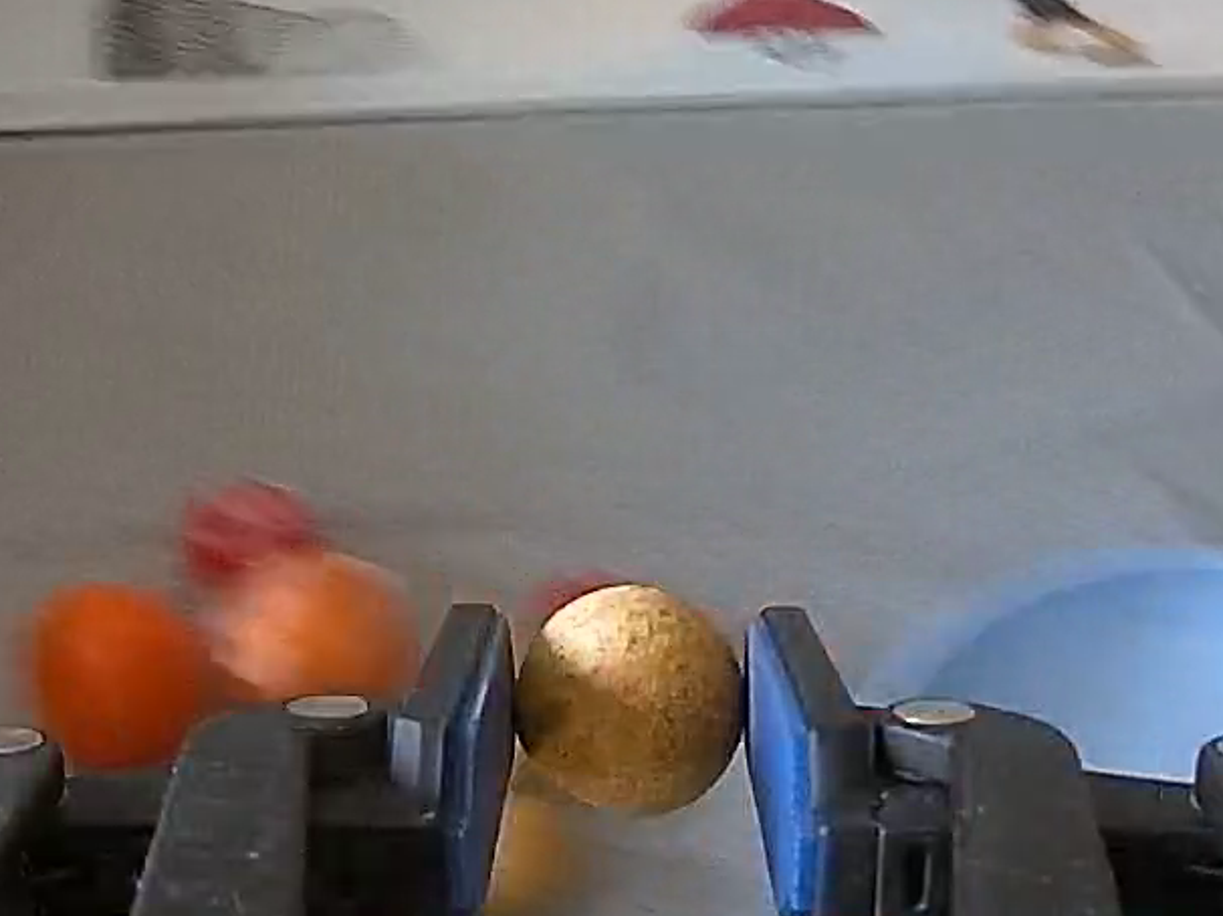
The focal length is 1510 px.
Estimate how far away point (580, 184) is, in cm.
50.5
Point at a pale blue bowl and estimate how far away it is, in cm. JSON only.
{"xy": [1143, 660], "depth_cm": 32.9}
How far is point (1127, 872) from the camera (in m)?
0.09
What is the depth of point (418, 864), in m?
0.10
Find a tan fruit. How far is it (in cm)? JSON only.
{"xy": [628, 697], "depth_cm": 13.7}
